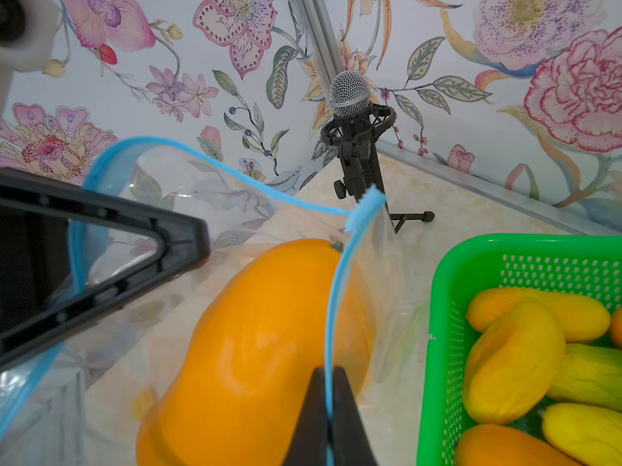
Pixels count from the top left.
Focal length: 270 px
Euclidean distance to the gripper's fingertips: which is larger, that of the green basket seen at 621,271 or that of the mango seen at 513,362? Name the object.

The green basket.

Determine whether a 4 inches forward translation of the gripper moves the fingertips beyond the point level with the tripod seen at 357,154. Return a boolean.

False

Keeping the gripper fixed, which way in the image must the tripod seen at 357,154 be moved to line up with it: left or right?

Left.

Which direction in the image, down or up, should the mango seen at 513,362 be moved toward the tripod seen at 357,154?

Up.

